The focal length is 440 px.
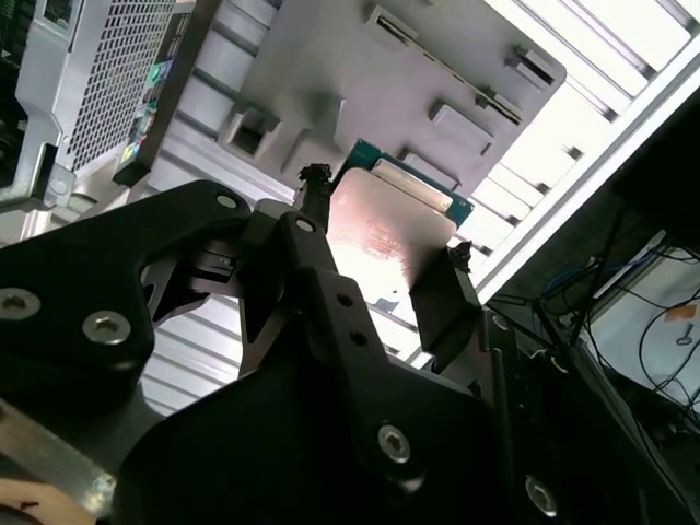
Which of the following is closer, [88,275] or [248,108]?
[88,275]

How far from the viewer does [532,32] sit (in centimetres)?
33.3

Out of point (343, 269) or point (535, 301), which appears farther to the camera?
point (535, 301)

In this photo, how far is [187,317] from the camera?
484 millimetres

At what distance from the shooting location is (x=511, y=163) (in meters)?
0.39

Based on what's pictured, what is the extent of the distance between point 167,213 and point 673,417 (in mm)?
2186

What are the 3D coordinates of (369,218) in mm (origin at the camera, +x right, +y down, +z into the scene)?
(7, -14, 143)

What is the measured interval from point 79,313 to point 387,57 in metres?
0.33

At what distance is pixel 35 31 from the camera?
0.18 metres

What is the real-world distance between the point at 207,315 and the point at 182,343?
55 mm

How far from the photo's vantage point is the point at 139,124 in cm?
33.2

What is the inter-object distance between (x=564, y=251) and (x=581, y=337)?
0.916 feet

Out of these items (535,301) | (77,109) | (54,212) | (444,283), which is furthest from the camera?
(535,301)

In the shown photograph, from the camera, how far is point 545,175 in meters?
0.40

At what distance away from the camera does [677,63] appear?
34.5 centimetres

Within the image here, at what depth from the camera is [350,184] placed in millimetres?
138

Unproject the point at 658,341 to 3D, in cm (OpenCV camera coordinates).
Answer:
(102.6, 26.8, 141.7)

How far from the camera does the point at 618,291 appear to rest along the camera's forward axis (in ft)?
4.30

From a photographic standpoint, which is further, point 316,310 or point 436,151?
point 436,151

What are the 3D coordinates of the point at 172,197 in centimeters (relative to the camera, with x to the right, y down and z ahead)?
(-3.9, -1.4, 9.7)

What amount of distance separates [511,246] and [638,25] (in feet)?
0.67

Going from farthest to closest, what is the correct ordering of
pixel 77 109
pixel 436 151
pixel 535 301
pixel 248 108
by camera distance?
pixel 535 301 > pixel 436 151 > pixel 248 108 > pixel 77 109

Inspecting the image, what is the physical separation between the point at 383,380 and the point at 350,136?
1.066 ft
